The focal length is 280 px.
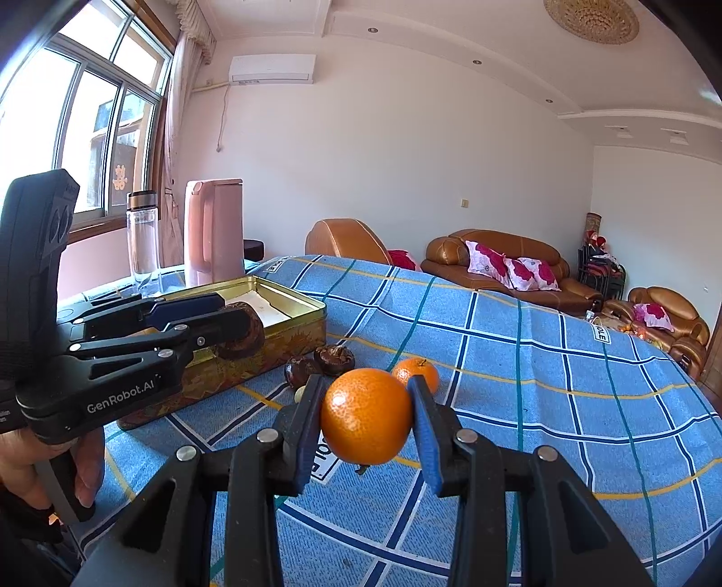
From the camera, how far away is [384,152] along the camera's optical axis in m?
2.349

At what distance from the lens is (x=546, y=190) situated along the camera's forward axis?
2826mm

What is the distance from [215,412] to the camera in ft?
0.706

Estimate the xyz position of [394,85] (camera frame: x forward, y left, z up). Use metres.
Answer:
(2.069, -0.300, 2.243)

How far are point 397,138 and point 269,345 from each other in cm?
269.1

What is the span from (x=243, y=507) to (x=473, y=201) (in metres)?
3.182

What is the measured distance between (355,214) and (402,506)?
2.604 m

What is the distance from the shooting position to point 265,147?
2094 mm

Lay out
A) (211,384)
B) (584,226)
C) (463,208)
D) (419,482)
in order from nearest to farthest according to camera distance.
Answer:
(419,482) → (211,384) → (463,208) → (584,226)

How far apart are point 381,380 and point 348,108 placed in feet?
9.134

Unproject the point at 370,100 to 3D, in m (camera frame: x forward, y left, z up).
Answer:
(2.105, -0.060, 2.016)

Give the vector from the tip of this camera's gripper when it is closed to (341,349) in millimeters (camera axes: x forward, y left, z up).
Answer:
(165, 25, -5)

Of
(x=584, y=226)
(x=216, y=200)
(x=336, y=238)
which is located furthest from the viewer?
(x=584, y=226)

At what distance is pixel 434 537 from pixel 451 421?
11.3cm

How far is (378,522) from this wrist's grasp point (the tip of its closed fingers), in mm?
99

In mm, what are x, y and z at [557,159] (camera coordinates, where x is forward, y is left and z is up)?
(2693, -2655, 2078)

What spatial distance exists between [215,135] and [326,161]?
112.7 cm

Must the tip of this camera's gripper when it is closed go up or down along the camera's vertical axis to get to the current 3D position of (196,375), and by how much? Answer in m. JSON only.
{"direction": "down", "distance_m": 0.023}

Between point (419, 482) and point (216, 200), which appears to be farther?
point (216, 200)

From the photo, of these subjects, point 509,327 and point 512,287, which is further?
point 512,287

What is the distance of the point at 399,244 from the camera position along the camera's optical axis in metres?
2.732

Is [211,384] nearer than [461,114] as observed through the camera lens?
Yes

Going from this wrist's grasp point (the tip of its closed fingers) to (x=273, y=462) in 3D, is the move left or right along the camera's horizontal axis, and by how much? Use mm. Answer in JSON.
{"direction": "left", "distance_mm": 28}

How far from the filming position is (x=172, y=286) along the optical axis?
499 millimetres

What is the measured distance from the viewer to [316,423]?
0.093m

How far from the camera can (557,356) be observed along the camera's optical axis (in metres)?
0.318

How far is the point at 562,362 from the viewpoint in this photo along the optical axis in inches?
12.00
